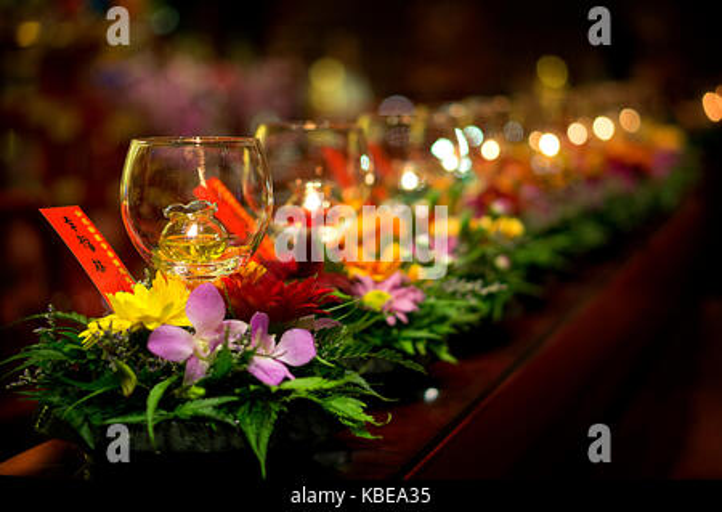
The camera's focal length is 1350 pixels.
The distance from the purple orchid flower at (202, 337) to the yellow daisy flower at (143, 308) is 41mm.
From the viewpoint of this photo, the candle holder at (196, 203) is 855mm away.
From the lens, the yellow daisy flower at (143, 308) is about 807mm away.
The green leaf at (259, 427) and the red flower at (276, 297) are 88mm apart.
The red paper tag at (90, 249) appears at a camera distance of 878mm.
The camera depth at the red flower at (276, 297) is 823mm.
Relative to the camera, the point at (135, 366) sits at a depth of 795mm.
The z-distance from the camera to the green leaf at (259, 427) is 773mm.
